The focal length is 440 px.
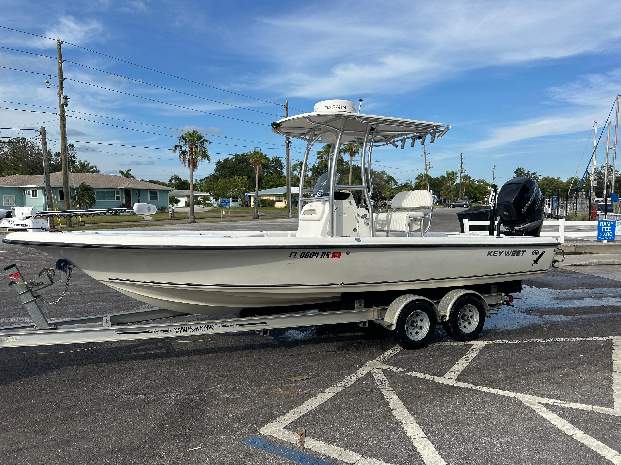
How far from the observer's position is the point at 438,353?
4918mm

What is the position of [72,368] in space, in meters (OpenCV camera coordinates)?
(-2.38, 1.37, 4.44)

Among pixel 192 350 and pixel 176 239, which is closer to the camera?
pixel 176 239

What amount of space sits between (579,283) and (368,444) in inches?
311

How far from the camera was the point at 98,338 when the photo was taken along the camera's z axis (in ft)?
13.0

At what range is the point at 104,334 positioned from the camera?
399 cm

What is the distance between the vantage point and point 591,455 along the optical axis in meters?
2.88

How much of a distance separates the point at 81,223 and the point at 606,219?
1603 centimetres

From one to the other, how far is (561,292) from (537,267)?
9.68ft

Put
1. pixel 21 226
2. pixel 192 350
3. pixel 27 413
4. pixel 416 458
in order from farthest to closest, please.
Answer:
pixel 192 350, pixel 21 226, pixel 27 413, pixel 416 458

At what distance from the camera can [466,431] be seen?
3189 mm

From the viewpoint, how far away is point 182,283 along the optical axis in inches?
165

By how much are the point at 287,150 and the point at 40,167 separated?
142ft

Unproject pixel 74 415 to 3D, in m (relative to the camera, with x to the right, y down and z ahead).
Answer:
(-1.83, 1.42, 3.44)

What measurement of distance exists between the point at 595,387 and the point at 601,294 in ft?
16.0

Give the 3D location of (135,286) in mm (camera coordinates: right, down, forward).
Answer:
(-1685, 523, 4262)

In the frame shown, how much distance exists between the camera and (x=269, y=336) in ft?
18.5

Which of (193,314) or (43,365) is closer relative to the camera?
(43,365)

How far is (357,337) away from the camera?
5.56 metres

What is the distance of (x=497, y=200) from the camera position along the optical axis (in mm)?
6855

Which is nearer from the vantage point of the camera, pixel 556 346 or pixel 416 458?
pixel 416 458

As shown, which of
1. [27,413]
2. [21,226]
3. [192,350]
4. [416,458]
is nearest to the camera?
[416,458]

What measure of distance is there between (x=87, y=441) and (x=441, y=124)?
4865mm
